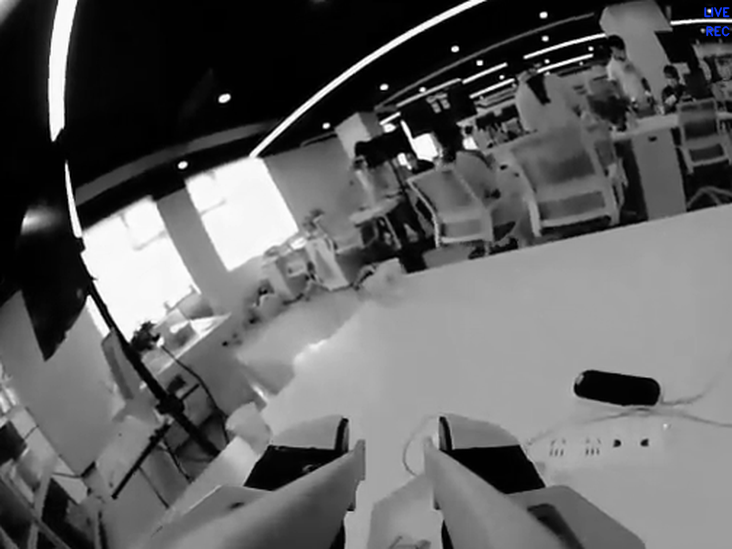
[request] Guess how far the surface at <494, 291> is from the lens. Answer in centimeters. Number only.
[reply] 63.6
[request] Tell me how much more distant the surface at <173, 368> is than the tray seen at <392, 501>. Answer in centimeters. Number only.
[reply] 139.1
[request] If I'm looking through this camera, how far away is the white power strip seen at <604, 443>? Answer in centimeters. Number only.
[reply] 21.4
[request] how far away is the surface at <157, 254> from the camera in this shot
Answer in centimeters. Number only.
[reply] 383.3
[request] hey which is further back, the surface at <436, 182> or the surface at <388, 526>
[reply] surface at <436, 182>
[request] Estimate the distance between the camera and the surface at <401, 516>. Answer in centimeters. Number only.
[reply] 26.1
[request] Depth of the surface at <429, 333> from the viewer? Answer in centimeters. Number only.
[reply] 62.1
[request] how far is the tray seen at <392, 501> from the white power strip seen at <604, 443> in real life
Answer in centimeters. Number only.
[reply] 24.2
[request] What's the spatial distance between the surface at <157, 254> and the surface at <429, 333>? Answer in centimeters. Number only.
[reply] 459.8
